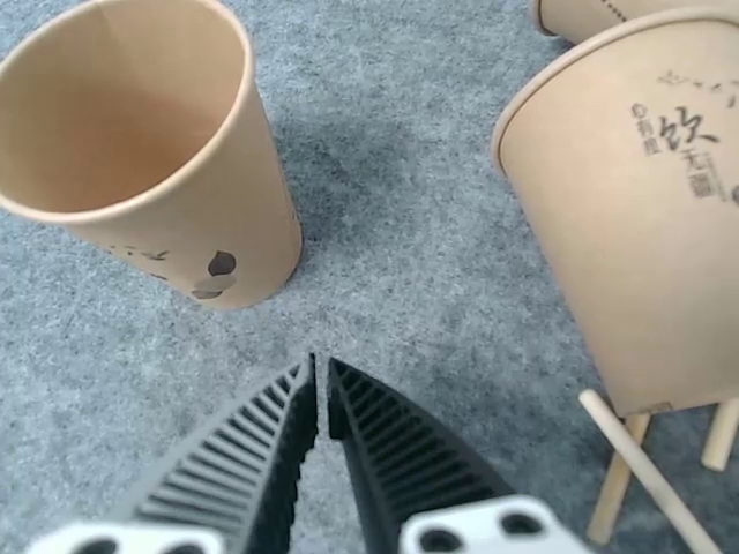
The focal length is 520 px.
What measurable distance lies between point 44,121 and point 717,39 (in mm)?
155

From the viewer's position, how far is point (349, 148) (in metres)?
0.18

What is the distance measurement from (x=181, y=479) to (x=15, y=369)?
0.13 m

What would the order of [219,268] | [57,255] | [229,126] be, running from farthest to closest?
[57,255] > [219,268] > [229,126]

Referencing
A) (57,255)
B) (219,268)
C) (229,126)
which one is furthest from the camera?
(57,255)

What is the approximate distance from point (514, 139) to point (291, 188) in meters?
0.08

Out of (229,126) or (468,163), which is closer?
(229,126)

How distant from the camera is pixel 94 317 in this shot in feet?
0.59

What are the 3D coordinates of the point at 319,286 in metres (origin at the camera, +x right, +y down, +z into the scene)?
(-0.016, 0.002, 0.168)

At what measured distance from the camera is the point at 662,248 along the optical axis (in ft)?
0.35

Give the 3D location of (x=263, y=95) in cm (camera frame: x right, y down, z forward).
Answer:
(-4.0, -7.1, 20.1)

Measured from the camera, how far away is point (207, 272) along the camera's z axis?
0.14 meters

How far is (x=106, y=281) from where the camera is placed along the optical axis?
18.4 centimetres

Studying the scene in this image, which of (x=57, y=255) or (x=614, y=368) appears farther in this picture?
(x=57, y=255)

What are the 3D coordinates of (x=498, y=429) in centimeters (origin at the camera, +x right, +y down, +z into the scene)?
(3.6, 4.2, 14.5)

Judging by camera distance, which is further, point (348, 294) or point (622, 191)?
point (348, 294)

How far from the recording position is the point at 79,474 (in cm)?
16.1

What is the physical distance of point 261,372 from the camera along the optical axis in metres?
0.16

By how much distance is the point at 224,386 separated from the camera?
16.2cm

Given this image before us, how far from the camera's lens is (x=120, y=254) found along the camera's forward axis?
127mm

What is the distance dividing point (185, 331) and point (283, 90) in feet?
0.32

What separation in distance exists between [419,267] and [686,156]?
79 millimetres

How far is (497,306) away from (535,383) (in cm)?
2.5
